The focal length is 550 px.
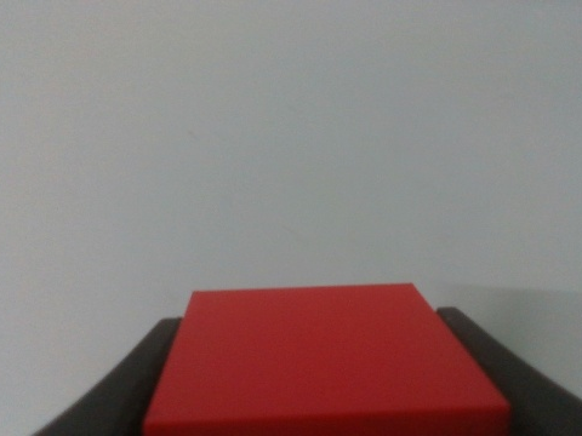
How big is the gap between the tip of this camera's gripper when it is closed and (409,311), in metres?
0.028

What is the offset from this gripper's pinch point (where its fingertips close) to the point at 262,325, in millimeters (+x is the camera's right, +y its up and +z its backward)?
(-12, 8, 9)

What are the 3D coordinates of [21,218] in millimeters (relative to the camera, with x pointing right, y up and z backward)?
(-128, 0, -266)

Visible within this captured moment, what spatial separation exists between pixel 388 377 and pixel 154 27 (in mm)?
222

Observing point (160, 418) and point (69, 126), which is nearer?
point (160, 418)

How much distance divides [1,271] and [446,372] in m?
0.235

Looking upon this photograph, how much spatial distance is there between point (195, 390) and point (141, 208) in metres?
0.185

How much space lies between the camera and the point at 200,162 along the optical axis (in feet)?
0.870

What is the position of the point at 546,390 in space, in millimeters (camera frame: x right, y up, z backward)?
(39, -26, -82)

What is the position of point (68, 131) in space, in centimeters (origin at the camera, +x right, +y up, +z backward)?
(-10.5, 4.1, -26.4)

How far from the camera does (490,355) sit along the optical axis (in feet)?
0.307

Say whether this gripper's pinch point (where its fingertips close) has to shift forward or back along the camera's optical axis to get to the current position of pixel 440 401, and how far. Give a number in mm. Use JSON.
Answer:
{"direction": "back", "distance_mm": 25}

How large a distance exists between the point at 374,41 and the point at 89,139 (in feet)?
0.475

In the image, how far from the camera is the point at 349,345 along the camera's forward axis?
10.3 cm

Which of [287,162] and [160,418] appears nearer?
[160,418]

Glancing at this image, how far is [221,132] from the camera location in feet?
0.871

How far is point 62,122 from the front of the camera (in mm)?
264

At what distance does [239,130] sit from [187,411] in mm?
191

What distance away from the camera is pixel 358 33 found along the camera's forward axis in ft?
0.876

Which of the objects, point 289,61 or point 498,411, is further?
point 289,61

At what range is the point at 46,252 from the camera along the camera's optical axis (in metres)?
0.267

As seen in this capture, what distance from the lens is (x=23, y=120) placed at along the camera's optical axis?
0.866 feet

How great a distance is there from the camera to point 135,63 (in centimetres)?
26.3

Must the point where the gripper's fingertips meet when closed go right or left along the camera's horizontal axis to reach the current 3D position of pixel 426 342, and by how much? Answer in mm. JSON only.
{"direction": "right", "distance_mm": 20}

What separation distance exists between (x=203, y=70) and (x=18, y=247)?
0.401 feet
